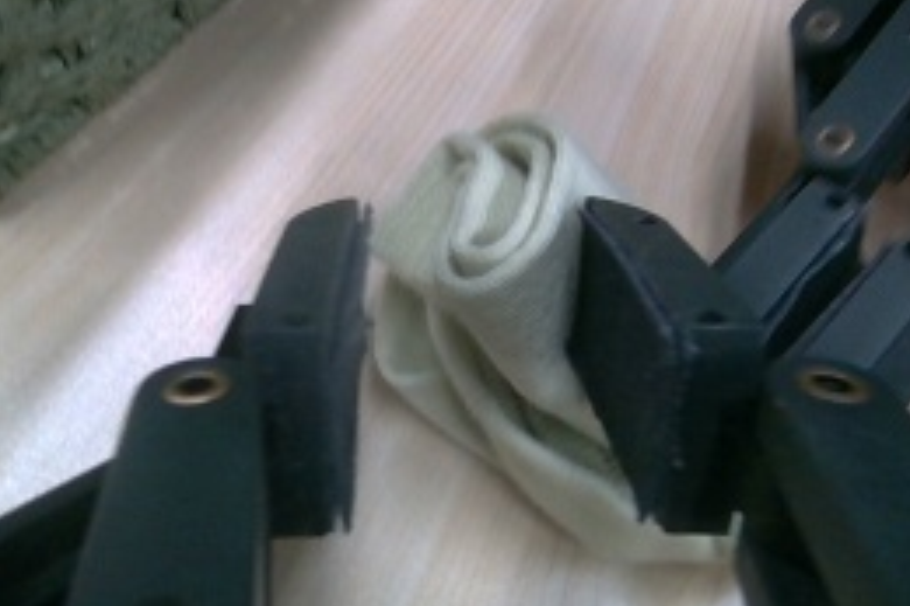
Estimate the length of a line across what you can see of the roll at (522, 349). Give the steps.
Physical size ≈ 7.0 cm
Edges: (454, 134), (586, 548)
Size in the image = √((586 - 454)² + (548 - 134)²) = 435 px
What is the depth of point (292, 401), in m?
0.07
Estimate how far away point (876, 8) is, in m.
0.12
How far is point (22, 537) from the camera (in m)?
0.06
